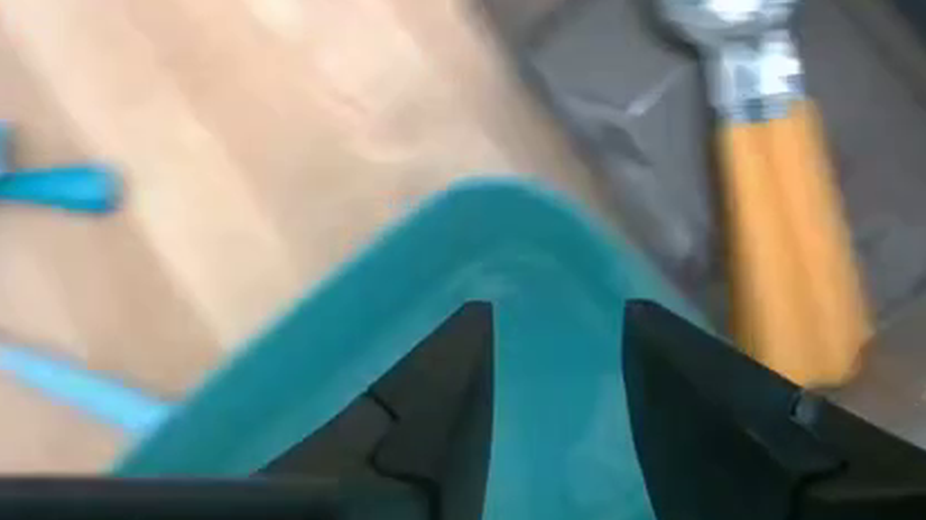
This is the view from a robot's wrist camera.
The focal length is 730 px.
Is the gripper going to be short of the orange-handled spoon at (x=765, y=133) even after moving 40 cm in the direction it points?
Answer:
no
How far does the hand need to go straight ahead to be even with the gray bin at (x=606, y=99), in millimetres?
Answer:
189 mm or so.
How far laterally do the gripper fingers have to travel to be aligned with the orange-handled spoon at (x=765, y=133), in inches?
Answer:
I'd say 3.6 in right.
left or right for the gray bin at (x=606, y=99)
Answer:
My answer: right.
